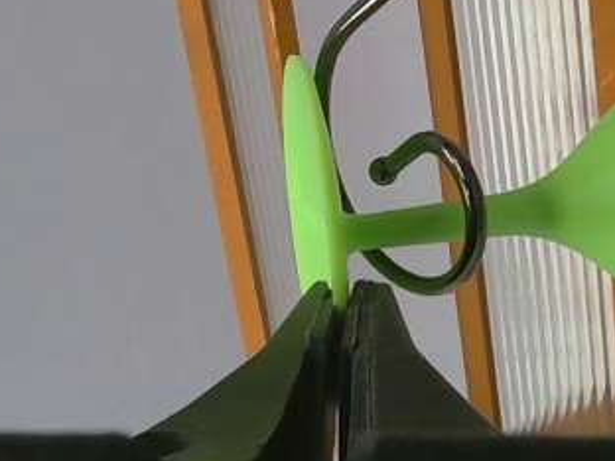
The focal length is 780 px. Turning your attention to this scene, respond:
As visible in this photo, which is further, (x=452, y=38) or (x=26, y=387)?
(x=26, y=387)

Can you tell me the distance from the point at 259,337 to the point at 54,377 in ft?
0.707

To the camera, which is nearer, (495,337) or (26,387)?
(495,337)

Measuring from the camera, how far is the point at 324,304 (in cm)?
13.1

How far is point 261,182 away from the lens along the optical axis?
370mm

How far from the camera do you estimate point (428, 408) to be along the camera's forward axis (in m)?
0.085

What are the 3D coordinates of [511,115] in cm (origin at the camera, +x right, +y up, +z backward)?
(15.6, 8.8, -57.7)

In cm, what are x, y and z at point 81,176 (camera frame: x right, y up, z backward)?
(-14.9, 3.6, -52.9)

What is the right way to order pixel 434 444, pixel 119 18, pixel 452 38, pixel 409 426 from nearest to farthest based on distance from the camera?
pixel 434 444 < pixel 409 426 < pixel 452 38 < pixel 119 18

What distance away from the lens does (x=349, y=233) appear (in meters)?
0.148

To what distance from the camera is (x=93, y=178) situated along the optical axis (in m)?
0.532

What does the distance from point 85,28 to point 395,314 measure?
44.4 centimetres

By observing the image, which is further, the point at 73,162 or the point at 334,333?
the point at 73,162

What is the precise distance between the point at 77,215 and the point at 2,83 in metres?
0.096

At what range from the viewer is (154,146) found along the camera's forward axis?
54.7 cm

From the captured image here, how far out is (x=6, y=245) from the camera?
516 millimetres

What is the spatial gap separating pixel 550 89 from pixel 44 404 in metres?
0.422

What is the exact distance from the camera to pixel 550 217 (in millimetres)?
163

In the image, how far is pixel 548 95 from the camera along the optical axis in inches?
22.15

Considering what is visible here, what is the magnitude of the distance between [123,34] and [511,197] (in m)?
0.415

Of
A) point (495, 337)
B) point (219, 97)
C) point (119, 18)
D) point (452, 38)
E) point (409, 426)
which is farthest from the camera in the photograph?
point (119, 18)

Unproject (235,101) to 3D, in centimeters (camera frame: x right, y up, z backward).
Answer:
(-3.3, 6.0, -36.1)

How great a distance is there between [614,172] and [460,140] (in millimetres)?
274
